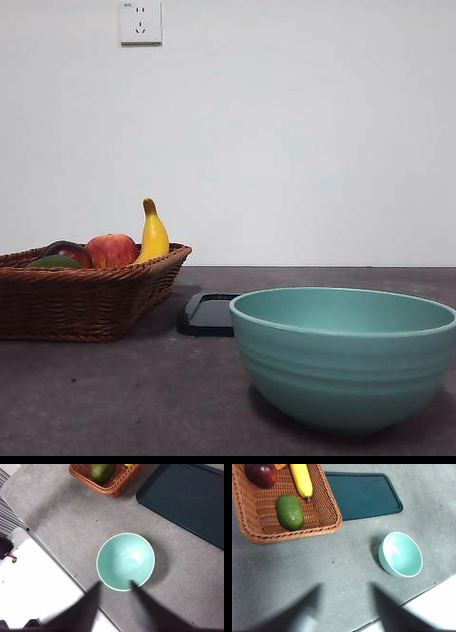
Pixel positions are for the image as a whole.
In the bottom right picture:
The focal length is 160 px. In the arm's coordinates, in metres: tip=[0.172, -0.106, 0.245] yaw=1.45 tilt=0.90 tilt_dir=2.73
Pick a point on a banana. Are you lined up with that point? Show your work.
Banana: at (301, 478)
Spot straight below the gripper: (306, 615)
Error right in the image ≈ -0.055 m
Error up in the image ≈ 0.288 m
Image right, in the arm's axes = (cos(yaw), sin(yaw)) = (cos(1.45), sin(1.45)) = (0.121, 0.993)
Image up, in the arm's axes = (-sin(yaw), cos(yaw)) = (-0.993, 0.121)
Move = error right × image right + error up × image up = -0.055 × (0.121, 0.993) + 0.288 × (-0.993, 0.121) = (-0.293, -0.020) m
Goal = tip + move = (0.172, -0.106) + (-0.293, -0.020) = (-0.121, -0.126) m
Length of the move = √((-0.293)² + (-0.020)²) = 0.294 m
Lined up (within 0.02 m)? 0.294 ≥ 0.02, so no
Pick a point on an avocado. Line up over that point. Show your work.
Avocado: at (290, 511)
Spot straight below the gripper: (306, 615)
Error right in the image ≈ -0.063 m
Error up in the image ≈ 0.181 m
Image right, in the arm's axes = (cos(yaw), sin(yaw)) = (cos(1.45), sin(1.45)) = (0.121, 0.993)
Image up, in the arm's axes = (-sin(yaw), cos(yaw)) = (-0.993, 0.121)
Move = error right × image right + error up × image up = -0.063 × (0.121, 0.993) + 0.181 × (-0.993, 0.121) = (-0.187, -0.041) m
Goal = tip + move = (0.172, -0.106) + (-0.187, -0.041) = (-0.015, -0.147) m
Length of the move = √((-0.187)² + (-0.041)²) = 0.191 m
Lined up already (within 0.02 m)? 0.191 ≥ 0.02, so no
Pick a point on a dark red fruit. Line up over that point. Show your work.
Dark red fruit: at (261, 474)
Spot straight below the gripper: (306, 615)
Error right in the image ≈ -0.132 m
Error up in the image ≈ 0.257 m
Image right, in the arm's axes = (cos(yaw), sin(yaw)) = (cos(1.45), sin(1.45)) = (0.121, 0.993)
Image up, in the arm's axes = (-sin(yaw), cos(yaw)) = (-0.993, 0.121)
Move = error right × image right + error up × image up = -0.132 × (0.121, 0.993) + 0.257 × (-0.993, 0.121) = (-0.271, -0.100) m
Goal = tip + move = (0.172, -0.106) + (-0.271, -0.100) = (-0.099, -0.206) m
Length of the move = √((-0.271)² + (-0.100)²) = 0.289 m
Lined up already (within 0.02 m)? 0.289 ≥ 0.02, so no
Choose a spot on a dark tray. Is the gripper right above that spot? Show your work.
Dark tray: at (363, 495)
Spot straight below the gripper: (306, 615)
Error right in the image ≈ 0.132 m
Error up in the image ≈ 0.353 m
Image right, in the arm's axes = (cos(yaw), sin(yaw)) = (cos(1.45), sin(1.45)) = (0.121, 0.993)
Image up, in the arm's axes = (-sin(yaw), cos(yaw)) = (-0.993, 0.121)
Move = error right × image right + error up × image up = 0.132 × (0.121, 0.993) + 0.353 × (-0.993, 0.121) = (-0.335, 0.174) m
Goal = tip + move = (0.172, -0.106) + (-0.335, 0.174) = (-0.163, 0.068) m
Length of the move = √((-0.335)² + 0.174²) = 0.377 m
Lined up (within 0.02 m)? 0.377 ≥ 0.02, so no
